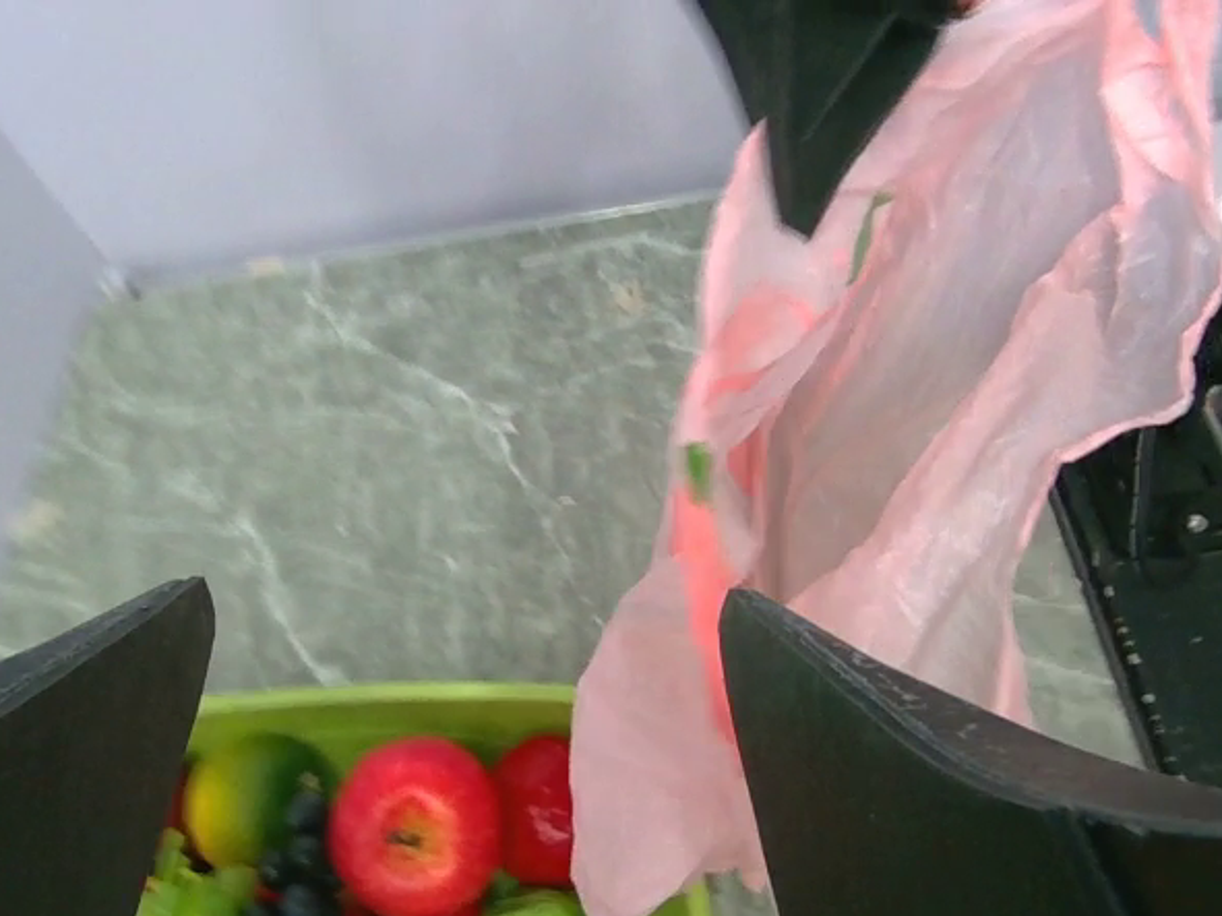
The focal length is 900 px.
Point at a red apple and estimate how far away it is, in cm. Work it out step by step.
Position in the image: (414, 836)
Opposite edges: (329, 830), (499, 830)
Size in pixels = 499 - 329 = 170 px
Real size ≈ 7.3 cm
Distance = focal length · real size / size in pixels = 900 · 7.3 / 170 = 38.6 cm
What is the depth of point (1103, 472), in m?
0.50
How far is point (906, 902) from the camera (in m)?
0.08
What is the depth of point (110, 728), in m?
0.11
